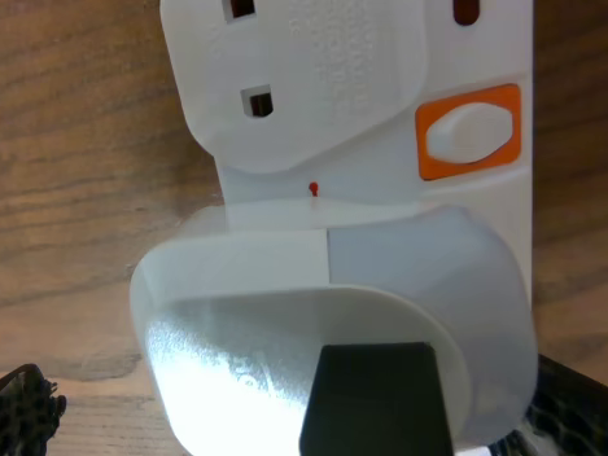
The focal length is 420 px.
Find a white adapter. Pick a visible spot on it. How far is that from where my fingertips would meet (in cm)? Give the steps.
Where the fingertips would meet: pixel (242, 385), depth ≈ 9.5 cm
White adapter: pixel (358, 97), depth ≈ 7.7 cm
Ahead = object depth − fingertip depth = 7.7 − 9.5 = -1.8 cm
Right of the fingertips ≈ 2.1 cm
Down from the fingertips ≈ -5.9 cm
Straight-line distance = √(ahead² + right² + down²) = √((-1.8)² + 2.1² + (-5.9)²) = 6.5 cm
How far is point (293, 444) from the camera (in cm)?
7.6
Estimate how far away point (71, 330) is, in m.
0.16
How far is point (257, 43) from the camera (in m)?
0.08
